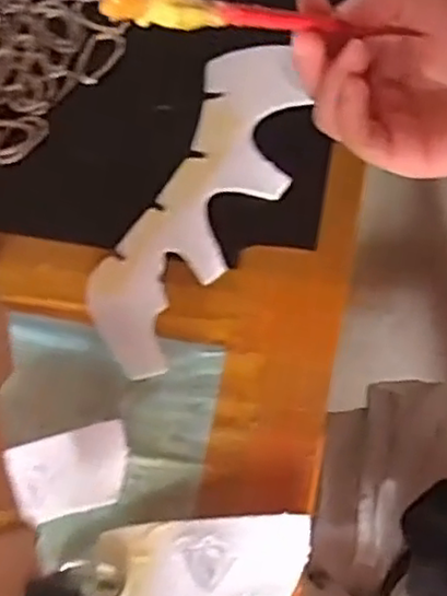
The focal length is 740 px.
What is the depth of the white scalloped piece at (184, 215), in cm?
39.0
